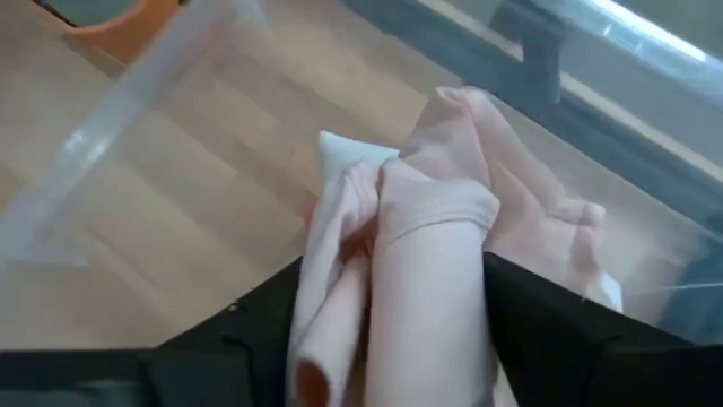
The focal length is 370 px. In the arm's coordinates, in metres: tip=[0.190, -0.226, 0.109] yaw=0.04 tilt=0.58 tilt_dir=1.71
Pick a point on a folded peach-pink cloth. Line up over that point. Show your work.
Folded peach-pink cloth: pixel (424, 288)
Spot straight below the gripper: (404, 266)
Gap right in the picture ≈ 0.004 m
Gap up in the picture ≈ -0.006 m
Picture right, in the arm's axes = (cos(yaw), sin(yaw)) = (cos(0.04), sin(0.04)) = (0.999, 0.040)
Picture up, in the arm's axes = (-sin(yaw), cos(yaw)) = (-0.040, 0.999)
Move = gap right * picture right + gap up * picture up = 0.004 * (0.999, 0.040) + (-0.006) * (-0.040, 0.999) = (0.004, -0.006) m
Target = tip + move = (0.190, -0.226) + (0.004, -0.006) = (0.194, -0.232) m
Distance to move = sqrt(0.004^2 + (-0.006)^2) = 0.007 m
Lined up before moving (within 0.02 m)? 0.007 < 0.02, so yes
